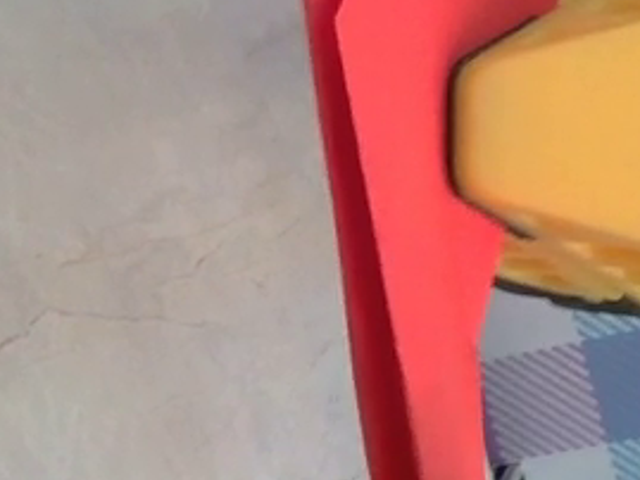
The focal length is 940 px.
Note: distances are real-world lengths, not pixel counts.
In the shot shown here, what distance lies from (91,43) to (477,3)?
0.947 ft

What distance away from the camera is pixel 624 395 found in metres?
0.694

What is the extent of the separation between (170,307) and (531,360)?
414mm

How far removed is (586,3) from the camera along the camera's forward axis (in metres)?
0.115

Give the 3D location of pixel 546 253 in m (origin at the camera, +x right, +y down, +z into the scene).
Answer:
(0.030, 0.002, 0.121)

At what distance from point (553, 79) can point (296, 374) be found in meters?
0.365

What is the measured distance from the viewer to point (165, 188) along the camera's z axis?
1.283 ft

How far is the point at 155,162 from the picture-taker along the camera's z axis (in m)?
0.390

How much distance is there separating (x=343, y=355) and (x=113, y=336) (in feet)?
0.622

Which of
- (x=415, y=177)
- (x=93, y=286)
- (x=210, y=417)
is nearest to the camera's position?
(x=415, y=177)

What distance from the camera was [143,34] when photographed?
1.328 feet

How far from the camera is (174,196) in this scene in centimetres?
39.7

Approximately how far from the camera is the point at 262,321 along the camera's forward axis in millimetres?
438

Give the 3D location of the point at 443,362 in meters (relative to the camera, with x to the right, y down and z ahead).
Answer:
(0.013, 0.013, 0.096)

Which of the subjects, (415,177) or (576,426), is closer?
(415,177)

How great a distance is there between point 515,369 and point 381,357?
659 mm

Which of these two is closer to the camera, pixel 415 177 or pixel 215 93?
pixel 415 177

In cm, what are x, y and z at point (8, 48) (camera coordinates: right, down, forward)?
(-10.3, -6.4, 32.6)

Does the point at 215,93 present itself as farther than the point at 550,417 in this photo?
No

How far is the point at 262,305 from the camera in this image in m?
0.441

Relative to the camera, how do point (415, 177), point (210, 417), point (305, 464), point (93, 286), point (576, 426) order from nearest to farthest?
point (415, 177), point (93, 286), point (210, 417), point (305, 464), point (576, 426)

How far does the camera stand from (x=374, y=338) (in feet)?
0.288

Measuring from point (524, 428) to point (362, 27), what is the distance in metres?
0.681
